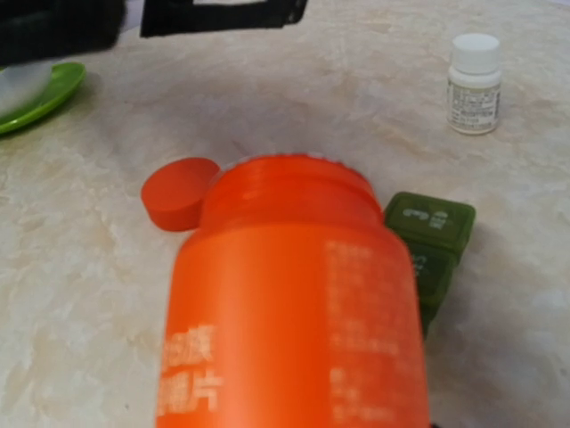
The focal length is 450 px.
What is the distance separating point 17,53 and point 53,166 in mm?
304

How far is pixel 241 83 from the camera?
40.1cm

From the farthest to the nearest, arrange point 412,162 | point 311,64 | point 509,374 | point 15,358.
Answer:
point 311,64
point 412,162
point 15,358
point 509,374

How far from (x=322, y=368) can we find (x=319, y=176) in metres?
0.038

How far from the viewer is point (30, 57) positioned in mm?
86

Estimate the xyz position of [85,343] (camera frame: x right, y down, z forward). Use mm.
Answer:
(-98, 65, 214)

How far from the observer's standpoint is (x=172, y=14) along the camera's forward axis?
0.180 metres

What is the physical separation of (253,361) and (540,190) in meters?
0.229

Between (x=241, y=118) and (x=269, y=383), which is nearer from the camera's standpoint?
(x=269, y=383)

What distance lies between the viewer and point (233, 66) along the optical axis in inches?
17.14

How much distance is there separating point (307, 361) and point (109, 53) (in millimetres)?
592

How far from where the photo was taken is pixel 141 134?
1.200 feet

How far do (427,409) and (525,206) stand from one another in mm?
191

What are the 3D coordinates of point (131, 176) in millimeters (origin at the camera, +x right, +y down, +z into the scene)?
(-108, -27, 320)

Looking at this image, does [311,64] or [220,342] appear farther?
[311,64]

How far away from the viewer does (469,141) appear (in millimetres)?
277

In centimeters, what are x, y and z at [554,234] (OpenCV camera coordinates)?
(13.9, 1.0, 21.0)

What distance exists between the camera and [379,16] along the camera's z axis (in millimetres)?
472

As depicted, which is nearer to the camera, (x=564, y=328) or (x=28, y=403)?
(x=564, y=328)

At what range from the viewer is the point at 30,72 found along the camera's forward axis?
1.319ft

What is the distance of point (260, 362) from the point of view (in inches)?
2.48

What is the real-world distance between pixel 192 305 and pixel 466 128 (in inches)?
10.00

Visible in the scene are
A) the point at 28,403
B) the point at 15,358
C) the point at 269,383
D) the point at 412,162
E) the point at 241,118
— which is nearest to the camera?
the point at 269,383
